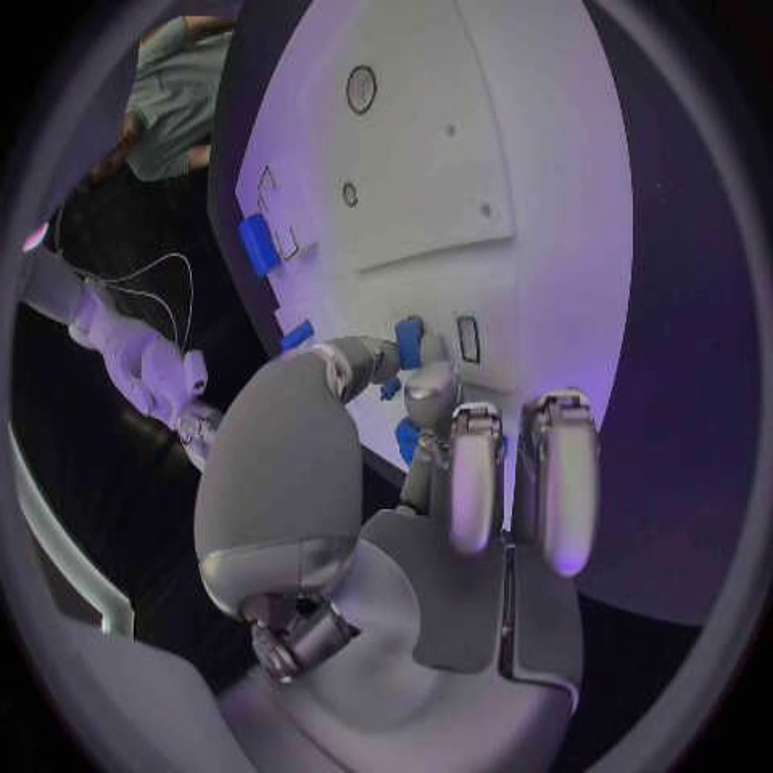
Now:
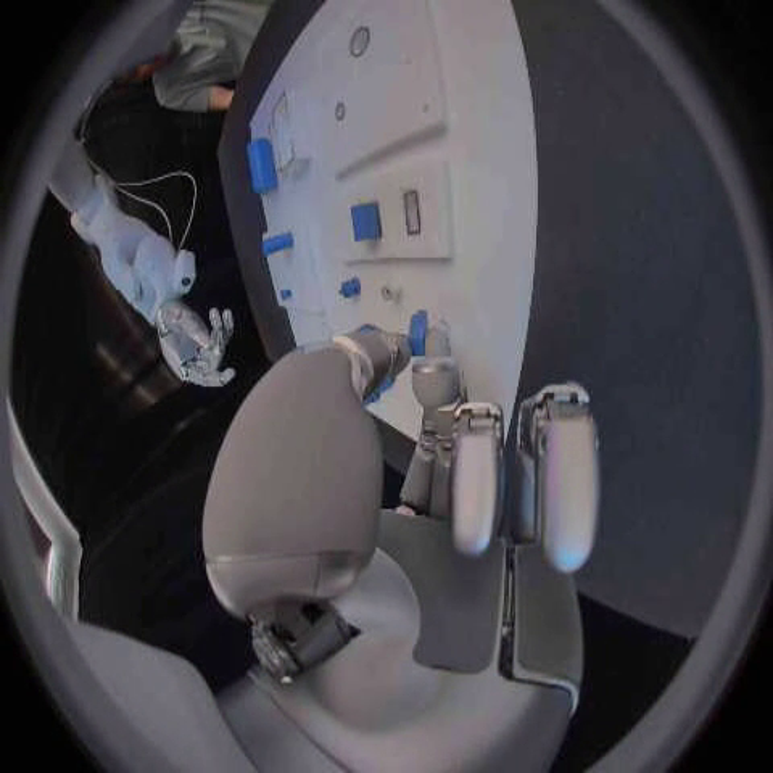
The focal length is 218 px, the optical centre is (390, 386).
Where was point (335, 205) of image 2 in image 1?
[360, 304]
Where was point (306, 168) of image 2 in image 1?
[314, 253]
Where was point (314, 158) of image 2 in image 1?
[322, 244]
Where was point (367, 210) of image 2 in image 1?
[412, 336]
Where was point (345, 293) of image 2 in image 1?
[387, 398]
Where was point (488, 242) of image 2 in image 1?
[561, 380]
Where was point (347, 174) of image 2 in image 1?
[370, 271]
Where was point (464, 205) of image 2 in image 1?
[535, 338]
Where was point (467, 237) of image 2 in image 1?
[537, 372]
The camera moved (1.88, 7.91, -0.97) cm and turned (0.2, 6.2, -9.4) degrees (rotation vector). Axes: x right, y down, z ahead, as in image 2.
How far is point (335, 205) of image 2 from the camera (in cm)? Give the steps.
Match in image 1: (360, 304)
Lens distortion: too large to triangulate
Depth ≈ 17.4 cm
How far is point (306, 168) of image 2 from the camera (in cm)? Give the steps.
Match in image 1: (314, 253)
Lens distortion: too large to triangulate
Depth ≈ 17.8 cm
